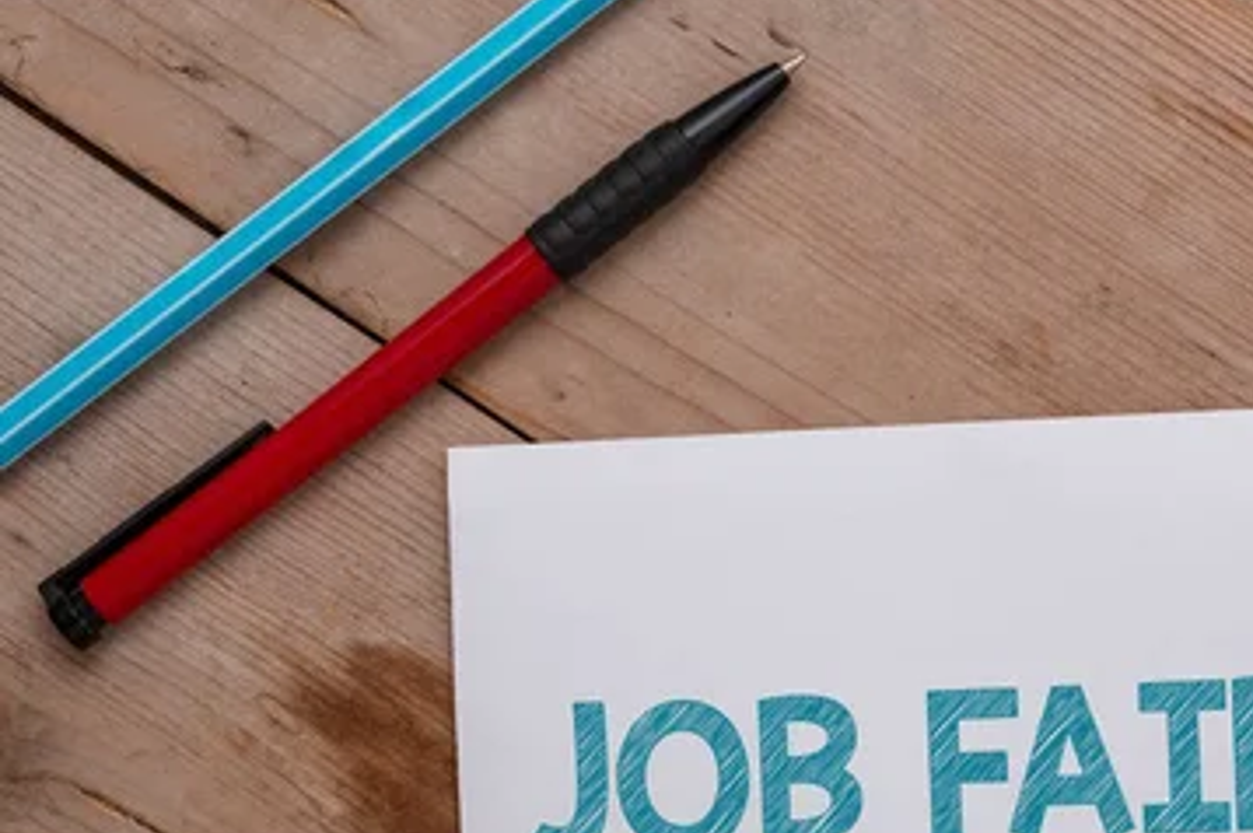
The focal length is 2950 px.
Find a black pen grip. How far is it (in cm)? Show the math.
Pixel: (649, 176)
Edge pixels: (544, 257), (785, 71)
Apparent size = √((785 - 544)² + (257 - 71)²) = 304 px
True size ≈ 4.6 cm
Depth = focal length · true size / apparent size = 2950 · 4.6 / 304 = 44.6 cm
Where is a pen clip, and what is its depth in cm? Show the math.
Pixel: (127, 533)
Edge pixels: (54, 617), (264, 421)
Apparent size = √((264 - 54)² + (617 - 421)²) = 287 px
True size ≈ 4.4 cm
Depth = focal length · true size / apparent size = 2950 · 4.4 / 287 = 45.2 cm
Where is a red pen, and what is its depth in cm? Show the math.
Pixel: (400, 365)
Edge pixels: (57, 624), (799, 64)
Apparent size = √((799 - 57)² + (624 - 64)²) = 930 px
True size ≈ 14.2 cm
Depth = focal length · true size / apparent size = 2950 · 14.2 / 930 = 45.0 cm
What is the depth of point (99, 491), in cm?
45.9
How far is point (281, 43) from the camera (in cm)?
45.7
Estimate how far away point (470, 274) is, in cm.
45.8
